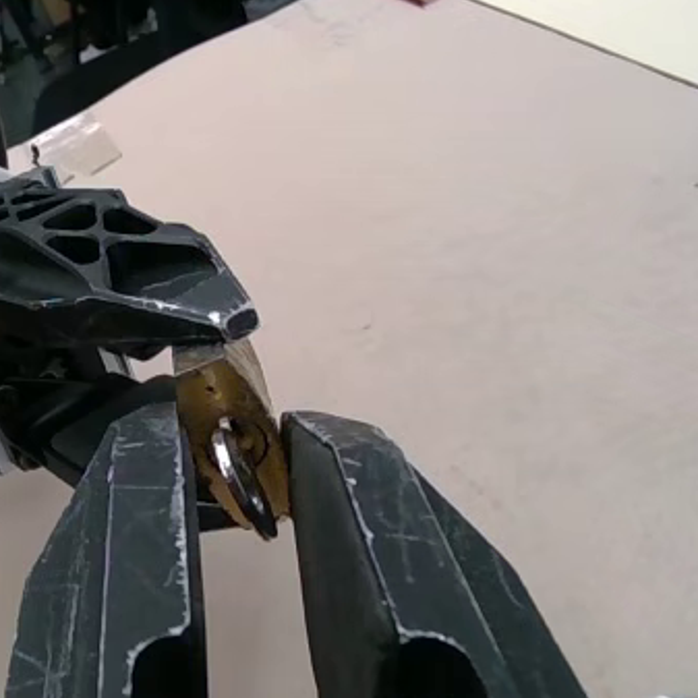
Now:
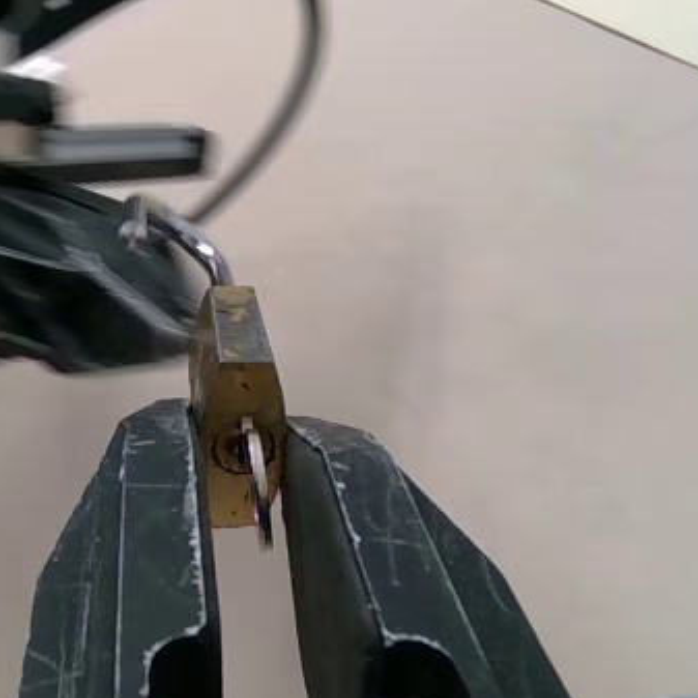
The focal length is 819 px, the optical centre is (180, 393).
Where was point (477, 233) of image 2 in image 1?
[552, 306]
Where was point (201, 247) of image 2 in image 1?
moved
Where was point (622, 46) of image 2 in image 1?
[696, 99]
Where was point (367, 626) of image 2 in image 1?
on the gripper
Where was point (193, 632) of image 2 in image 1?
on the gripper
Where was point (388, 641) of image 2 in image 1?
on the gripper
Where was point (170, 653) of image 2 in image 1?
on the gripper
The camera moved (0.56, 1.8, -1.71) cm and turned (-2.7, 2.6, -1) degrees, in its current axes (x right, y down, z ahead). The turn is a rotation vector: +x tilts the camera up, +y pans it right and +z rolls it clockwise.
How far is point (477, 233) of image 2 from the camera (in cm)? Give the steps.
Match in image 1: (552, 306)
Lens distortion: small
Without the rotation = (552, 306) rotated by (2.7, -2.6, 1) degrees = (512, 275)
Disparity in y = 275 - 233 = 42 px
Pixels from centre = 275 - 393 = -118 px
Depth = (focal length * move down - pixels from centre * move ahead) / disparity = (819 * 1.8 - (-118) * (-1.71)) / 42 = (1474.2 - 201.78) / 42 = 1272.42 / 42 = 30.3 cm
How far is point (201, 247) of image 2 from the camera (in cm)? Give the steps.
Match in image 1: it moved, so can't triangulate
Depth by eye ≈ 13.1 cm
